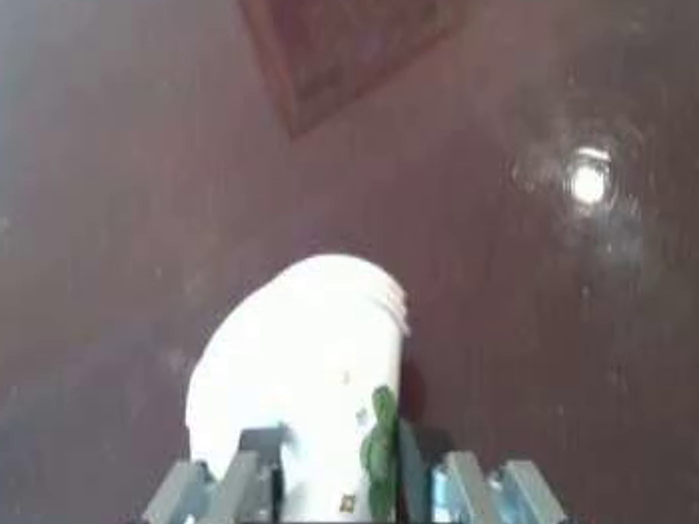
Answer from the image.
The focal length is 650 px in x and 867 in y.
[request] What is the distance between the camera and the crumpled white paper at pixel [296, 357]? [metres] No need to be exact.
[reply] Roughly 0.22 metres from the viewpoint.
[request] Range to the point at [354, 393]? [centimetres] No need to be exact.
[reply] It's roughly 21 centimetres from the lens.
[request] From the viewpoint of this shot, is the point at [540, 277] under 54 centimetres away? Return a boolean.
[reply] True
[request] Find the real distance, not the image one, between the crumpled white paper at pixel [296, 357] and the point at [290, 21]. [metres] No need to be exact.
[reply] The distance is about 0.23 metres.
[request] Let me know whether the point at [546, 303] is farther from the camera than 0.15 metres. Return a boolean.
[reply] True
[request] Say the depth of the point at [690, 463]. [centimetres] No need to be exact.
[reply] Roughly 23 centimetres.
